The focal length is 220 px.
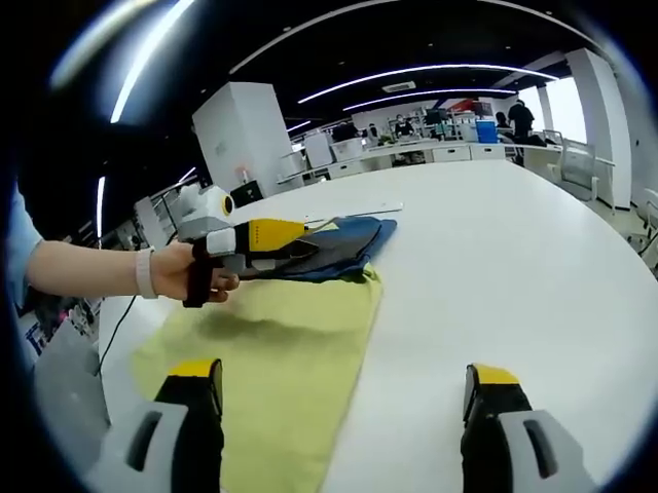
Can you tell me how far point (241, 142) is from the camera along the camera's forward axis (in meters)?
2.245

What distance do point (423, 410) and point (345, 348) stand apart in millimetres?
80

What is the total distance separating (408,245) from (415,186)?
13.17 inches

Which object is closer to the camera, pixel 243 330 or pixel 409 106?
pixel 243 330

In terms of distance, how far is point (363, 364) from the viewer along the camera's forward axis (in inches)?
5.89

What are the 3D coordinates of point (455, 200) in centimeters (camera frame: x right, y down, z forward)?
(23.2, -12.3, 38.0)

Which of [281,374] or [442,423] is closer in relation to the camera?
[442,423]

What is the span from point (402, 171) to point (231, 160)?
2607 mm

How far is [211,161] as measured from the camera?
2624 mm

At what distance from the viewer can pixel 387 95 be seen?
13.834ft

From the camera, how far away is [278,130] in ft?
8.425

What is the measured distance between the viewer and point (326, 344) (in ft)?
0.570

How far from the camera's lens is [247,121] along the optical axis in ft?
7.032

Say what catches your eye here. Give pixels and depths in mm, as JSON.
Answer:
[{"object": "yellow template", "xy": [278, 349], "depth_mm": 181}, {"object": "garment", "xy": [344, 247], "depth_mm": 289}, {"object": "bare table", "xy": [494, 277], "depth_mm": 178}]

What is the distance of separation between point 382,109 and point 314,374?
637.4 centimetres

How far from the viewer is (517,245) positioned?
0.205 meters

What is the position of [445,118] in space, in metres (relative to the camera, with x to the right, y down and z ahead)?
(2.244, -3.072, 3.484)
